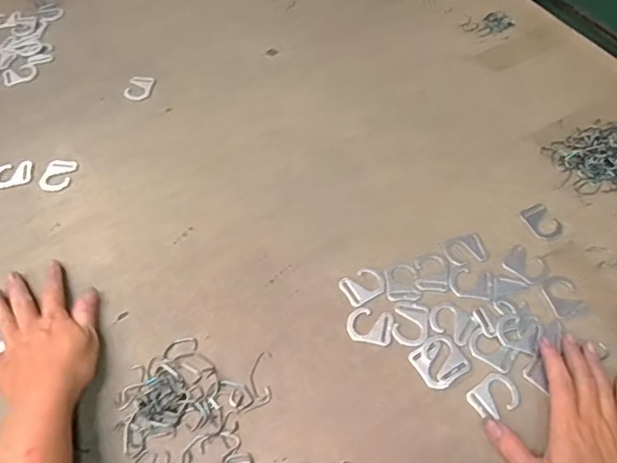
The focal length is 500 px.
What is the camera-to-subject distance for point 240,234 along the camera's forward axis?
55.7cm

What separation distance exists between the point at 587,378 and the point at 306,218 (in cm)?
31.5

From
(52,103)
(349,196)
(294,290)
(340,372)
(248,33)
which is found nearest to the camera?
(340,372)

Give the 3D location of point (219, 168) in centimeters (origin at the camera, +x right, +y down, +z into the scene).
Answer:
(-10.8, -7.7, 60.9)

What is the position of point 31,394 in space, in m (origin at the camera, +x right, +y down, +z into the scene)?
(-0.224, 0.131, 0.420)

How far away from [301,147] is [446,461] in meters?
0.367

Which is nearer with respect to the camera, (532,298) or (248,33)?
(532,298)

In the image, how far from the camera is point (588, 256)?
0.524 metres

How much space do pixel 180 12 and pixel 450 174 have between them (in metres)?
0.515

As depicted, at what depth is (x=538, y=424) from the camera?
0.436 m

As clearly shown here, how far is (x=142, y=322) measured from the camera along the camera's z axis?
19.92 inches

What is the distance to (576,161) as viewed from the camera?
0.583 metres

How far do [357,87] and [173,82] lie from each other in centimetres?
26.2

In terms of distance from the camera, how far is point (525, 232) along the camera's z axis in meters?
0.543

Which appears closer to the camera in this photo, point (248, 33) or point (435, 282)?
point (435, 282)

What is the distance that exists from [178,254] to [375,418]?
26.6cm

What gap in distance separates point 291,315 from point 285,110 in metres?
0.277

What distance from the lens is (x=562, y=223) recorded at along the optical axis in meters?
0.546

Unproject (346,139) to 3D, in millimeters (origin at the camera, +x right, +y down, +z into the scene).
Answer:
(47, -113, 603)

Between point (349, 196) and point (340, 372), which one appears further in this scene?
point (349, 196)

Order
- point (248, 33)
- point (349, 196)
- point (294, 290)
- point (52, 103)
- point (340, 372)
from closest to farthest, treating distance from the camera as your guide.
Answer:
point (340, 372)
point (294, 290)
point (349, 196)
point (52, 103)
point (248, 33)

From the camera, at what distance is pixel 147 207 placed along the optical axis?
0.591m

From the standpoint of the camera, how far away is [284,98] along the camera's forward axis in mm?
655
